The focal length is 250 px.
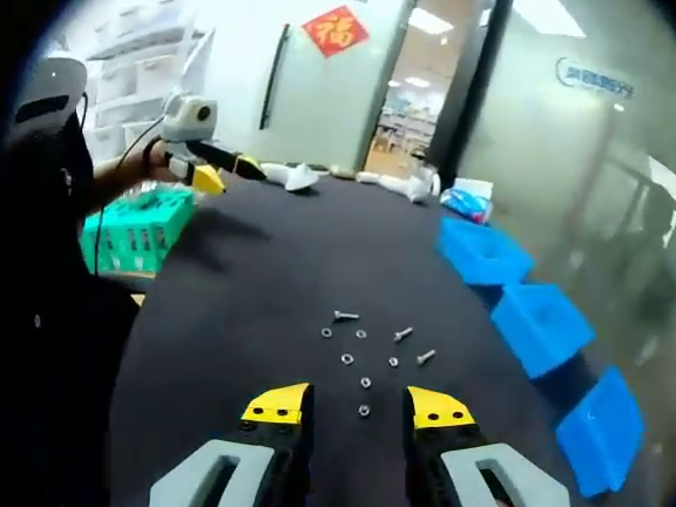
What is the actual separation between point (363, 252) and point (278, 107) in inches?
61.49

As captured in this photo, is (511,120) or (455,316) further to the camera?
(511,120)

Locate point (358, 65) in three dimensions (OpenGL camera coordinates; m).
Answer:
(0.102, 1.269, -1.311)

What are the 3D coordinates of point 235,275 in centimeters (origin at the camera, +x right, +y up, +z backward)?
(-11.3, -2.2, -25.5)

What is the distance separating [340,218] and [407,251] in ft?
0.41

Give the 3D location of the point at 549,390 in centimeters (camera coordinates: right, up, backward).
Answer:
(25.0, -16.0, -18.0)

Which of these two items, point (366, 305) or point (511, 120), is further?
point (511, 120)

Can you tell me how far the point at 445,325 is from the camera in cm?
25.1

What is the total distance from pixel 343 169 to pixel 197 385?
22.51 inches

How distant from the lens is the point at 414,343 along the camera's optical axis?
224mm

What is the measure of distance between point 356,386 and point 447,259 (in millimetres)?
279

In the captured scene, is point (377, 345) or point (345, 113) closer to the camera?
point (377, 345)

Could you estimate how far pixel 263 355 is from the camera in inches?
7.26

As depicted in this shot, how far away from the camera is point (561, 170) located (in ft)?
1.24

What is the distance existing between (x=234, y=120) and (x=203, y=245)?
1.60 meters

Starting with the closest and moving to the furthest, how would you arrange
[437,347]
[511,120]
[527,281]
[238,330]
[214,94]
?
[238,330] < [437,347] < [527,281] < [511,120] < [214,94]

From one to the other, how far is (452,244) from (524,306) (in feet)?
0.54

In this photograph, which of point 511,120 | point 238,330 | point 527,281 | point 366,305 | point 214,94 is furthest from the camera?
point 214,94

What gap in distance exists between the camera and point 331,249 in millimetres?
333

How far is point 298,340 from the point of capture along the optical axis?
204 millimetres

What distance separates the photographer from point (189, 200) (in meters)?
1.33

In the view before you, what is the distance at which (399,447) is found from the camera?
135 mm

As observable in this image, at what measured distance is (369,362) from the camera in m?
0.20
